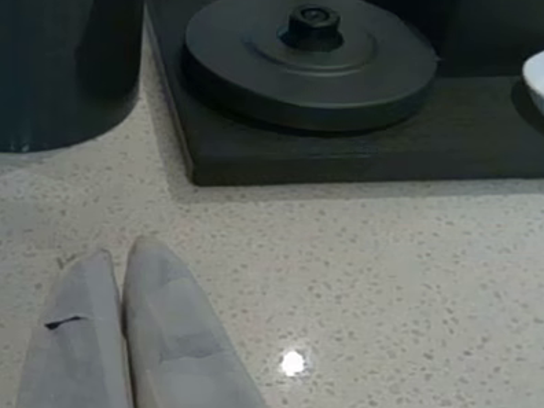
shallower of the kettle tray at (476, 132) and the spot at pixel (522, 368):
the spot at pixel (522, 368)
